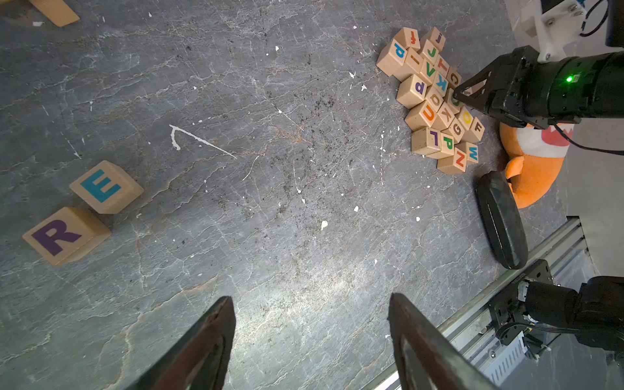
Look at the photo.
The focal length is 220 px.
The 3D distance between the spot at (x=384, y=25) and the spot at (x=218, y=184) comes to 13.9 inches.
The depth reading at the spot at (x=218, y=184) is 9.1 inches.
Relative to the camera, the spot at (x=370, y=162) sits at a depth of 12.3 inches.
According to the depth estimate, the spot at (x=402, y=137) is 13.5 inches from the camera.
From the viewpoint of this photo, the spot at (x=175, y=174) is 8.5 inches away.
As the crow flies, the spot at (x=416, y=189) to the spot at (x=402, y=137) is 3.2 inches.
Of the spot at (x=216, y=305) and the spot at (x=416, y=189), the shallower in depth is the spot at (x=216, y=305).
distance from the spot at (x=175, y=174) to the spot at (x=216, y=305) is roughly 6.7 inches
